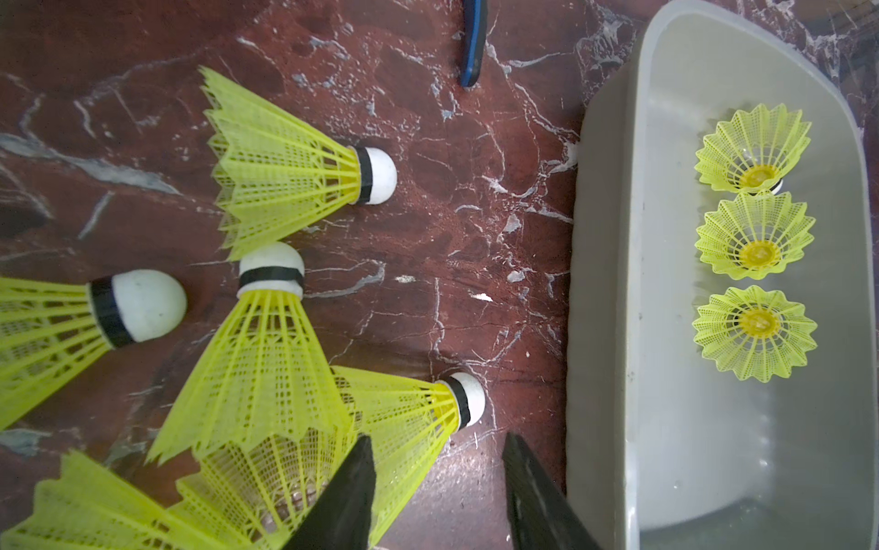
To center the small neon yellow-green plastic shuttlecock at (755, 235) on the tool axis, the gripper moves 0.254 m right and 0.002 m up.
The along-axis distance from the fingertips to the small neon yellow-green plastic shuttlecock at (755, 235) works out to 0.170 m.
